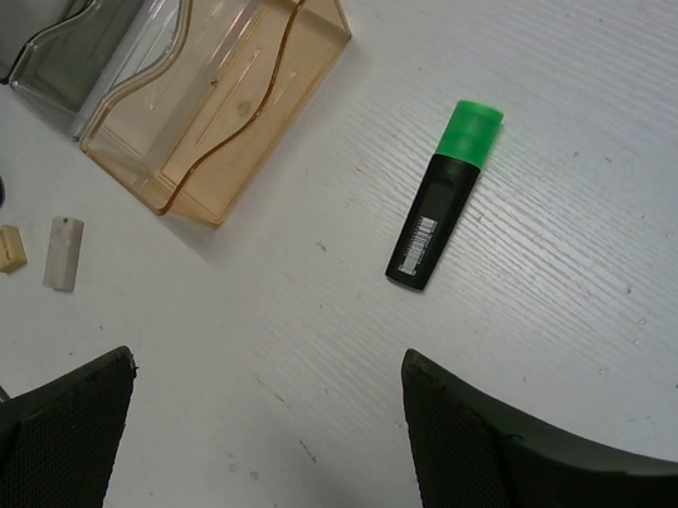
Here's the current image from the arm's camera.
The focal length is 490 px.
The grey eraser is roughly 0.024 metres across.
Looking at the green highlighter and the grey eraser, the one further back is the grey eraser.
From the viewpoint of this photo, the amber bin is 0.346 metres away.
The estimate for the length of the grey eraser is 0.055 metres.
From the image, the width of the green highlighter is estimated at 0.026 metres.
The real-world length of the green highlighter comes to approximately 0.103 metres.
Measured in 3D, the distance from the amber bin at (188, 128) to the green highlighter at (472, 128) is 0.191 metres.
